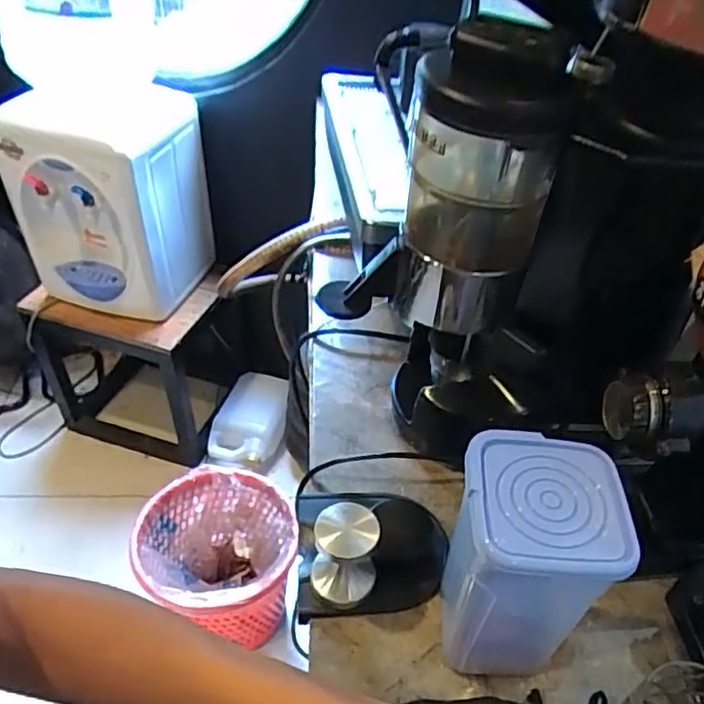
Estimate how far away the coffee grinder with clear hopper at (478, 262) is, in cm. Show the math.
Endpoints: (500, 18), (442, 460)
Physical size: about 42.0 cm
Size in the image = sqrt((500 - 442)^2 + (460 - 18)^2) = 446 px
Focal length: about 620 px
Distance from the camera = focal length * physical size / size in the image = 620 * 42.0 / 446 = 58.4 cm
